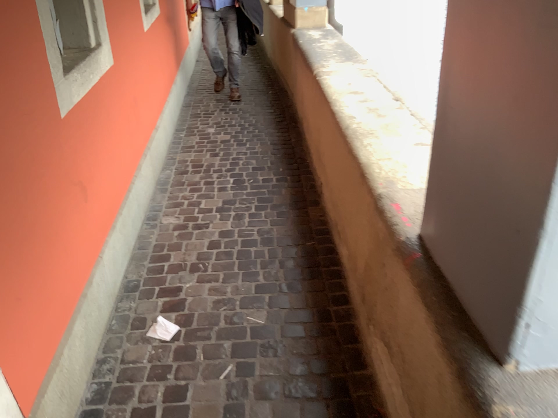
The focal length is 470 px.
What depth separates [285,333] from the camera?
1907mm

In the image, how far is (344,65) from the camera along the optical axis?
3.21 m

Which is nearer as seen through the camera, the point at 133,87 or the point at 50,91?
the point at 50,91

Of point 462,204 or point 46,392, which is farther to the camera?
point 46,392

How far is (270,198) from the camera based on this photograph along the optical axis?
2963 millimetres

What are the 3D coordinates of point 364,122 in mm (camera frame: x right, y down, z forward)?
(419, -408, 2178)

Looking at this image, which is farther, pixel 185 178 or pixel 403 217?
pixel 185 178

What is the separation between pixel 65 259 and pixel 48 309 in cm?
21

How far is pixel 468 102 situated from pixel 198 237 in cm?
186

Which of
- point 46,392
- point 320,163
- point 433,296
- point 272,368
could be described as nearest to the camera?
point 433,296

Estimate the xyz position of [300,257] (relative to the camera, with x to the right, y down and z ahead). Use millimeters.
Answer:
(136, 243, 2379)

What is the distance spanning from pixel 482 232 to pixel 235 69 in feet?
14.0

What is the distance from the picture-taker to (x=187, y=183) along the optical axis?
10.5ft

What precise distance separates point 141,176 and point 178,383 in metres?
1.54

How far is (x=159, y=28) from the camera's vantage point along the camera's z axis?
150 inches

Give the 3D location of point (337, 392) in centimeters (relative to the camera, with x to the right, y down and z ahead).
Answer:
(22, 65, 165)

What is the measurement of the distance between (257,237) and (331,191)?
0.49 m

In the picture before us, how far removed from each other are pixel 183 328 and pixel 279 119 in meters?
2.70

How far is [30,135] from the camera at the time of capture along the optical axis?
4.69ft

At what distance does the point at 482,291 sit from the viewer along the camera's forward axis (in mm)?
961

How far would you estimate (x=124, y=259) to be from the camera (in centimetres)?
232

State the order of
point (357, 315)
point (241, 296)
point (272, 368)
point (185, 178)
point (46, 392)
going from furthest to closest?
point (185, 178) → point (241, 296) → point (357, 315) → point (272, 368) → point (46, 392)

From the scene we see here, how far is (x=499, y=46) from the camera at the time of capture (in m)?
0.81
